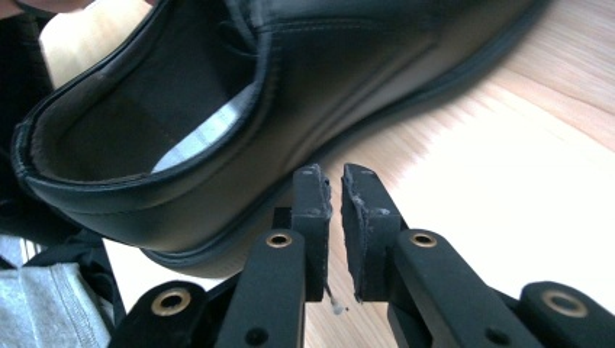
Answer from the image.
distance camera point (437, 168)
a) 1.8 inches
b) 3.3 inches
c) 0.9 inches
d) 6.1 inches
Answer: d
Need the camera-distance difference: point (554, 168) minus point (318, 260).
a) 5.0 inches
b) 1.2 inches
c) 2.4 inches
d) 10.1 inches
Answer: c
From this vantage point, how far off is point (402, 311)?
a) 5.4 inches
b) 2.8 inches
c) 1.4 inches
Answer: b
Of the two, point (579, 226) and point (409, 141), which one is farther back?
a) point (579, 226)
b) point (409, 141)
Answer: b
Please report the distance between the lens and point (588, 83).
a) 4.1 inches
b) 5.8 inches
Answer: b
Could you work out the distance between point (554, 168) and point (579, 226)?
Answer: 1.0 inches.
